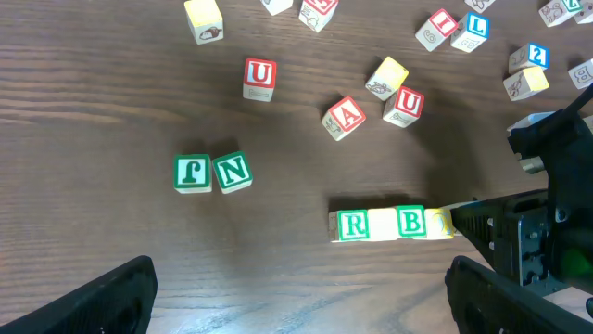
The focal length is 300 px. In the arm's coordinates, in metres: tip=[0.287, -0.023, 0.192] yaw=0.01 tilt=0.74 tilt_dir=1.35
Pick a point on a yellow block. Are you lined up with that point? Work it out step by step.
Yellow block: pixel (394, 73)
Going straight down, the gripper lands at: (253, 256)
Offset right in the image ≈ 0.139 m
Offset up in the image ≈ 0.191 m
Image right, in the arm's axes = (cos(yaw), sin(yaw)) = (cos(0.01), sin(0.01)) = (1.000, 0.010)
Image up, in the arm's axes = (-sin(yaw), cos(yaw)) = (-0.010, 1.000)
Move = offset right · image right + offset up · image up = 0.139 · (1.000, 0.010) + 0.191 · (-0.010, 1.000) = (0.137, 0.192) m
New position = tip + move = (0.287, -0.023) + (0.137, 0.192) = (0.424, 0.169) m
Length of the move = √(0.137² + 0.192²) = 0.236 m
Lined up (within 0.02 m)? 0.236 ≥ 0.02, so no
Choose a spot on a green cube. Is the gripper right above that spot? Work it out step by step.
Green cube: pixel (192, 171)
Going straight down, the gripper lands at: (253, 256)
Offset right in the image ≈ -0.058 m
Offset up in the image ≈ 0.071 m
Image right, in the arm's axes = (cos(yaw), sin(yaw)) = (cos(0.01), sin(0.01)) = (1.000, 0.010)
Image up, in the arm's axes = (-sin(yaw), cos(yaw)) = (-0.010, 1.000)
Move = offset right · image right + offset up · image up = -0.058 · (1.000, 0.010) + 0.071 · (-0.010, 1.000) = (-0.059, 0.070) m
New position = tip + move = (0.287, -0.023) + (-0.059, 0.070) = (0.228, 0.047) m
Length of the move = √((-0.059)² + 0.070²) = 0.092 m
Lined up (within 0.02 m)? 0.092 ≥ 0.02, so no
